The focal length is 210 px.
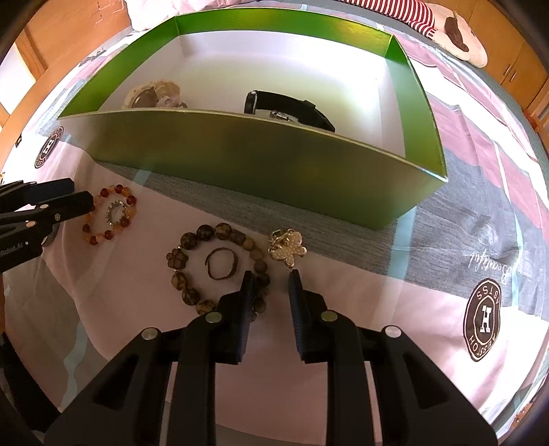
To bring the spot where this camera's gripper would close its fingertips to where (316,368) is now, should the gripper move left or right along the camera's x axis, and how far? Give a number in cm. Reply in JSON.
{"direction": "right", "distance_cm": 2.7}

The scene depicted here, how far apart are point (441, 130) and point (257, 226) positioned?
0.794 ft

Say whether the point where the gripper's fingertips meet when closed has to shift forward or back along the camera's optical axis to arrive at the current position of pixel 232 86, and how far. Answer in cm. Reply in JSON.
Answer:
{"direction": "forward", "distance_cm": 5.5}

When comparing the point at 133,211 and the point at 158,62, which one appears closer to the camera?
the point at 133,211

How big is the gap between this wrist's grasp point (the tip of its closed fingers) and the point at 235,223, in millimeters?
44

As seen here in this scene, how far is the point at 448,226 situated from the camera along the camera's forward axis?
0.13 metres

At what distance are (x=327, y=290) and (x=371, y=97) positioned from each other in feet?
0.66

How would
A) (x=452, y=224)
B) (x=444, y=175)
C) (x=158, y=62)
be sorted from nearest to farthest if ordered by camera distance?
1. (x=444, y=175)
2. (x=452, y=224)
3. (x=158, y=62)

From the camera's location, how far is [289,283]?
113 millimetres

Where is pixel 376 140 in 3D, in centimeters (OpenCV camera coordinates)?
(9.3, -7.4, 16.0)

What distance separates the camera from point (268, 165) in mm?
102

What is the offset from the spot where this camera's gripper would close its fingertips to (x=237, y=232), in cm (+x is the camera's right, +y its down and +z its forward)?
(-2.2, -3.1, 0.3)

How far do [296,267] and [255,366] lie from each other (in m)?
0.07

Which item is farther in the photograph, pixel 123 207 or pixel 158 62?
pixel 158 62

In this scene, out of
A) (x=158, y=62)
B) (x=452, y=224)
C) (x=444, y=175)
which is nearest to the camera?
(x=444, y=175)

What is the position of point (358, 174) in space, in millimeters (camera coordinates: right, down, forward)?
(39, -22, 86)

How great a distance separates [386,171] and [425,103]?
65 millimetres

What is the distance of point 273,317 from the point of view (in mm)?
117

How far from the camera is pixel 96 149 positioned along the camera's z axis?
0.433 ft

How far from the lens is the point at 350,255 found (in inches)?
5.07

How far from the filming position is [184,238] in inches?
5.08

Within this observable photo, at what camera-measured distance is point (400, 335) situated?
0.202ft

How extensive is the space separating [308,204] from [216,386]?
0.13 m

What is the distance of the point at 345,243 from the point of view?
5.17 inches

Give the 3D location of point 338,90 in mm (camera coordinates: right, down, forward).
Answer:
(72, -141, 183)

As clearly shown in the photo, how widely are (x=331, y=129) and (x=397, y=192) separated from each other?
7.4cm
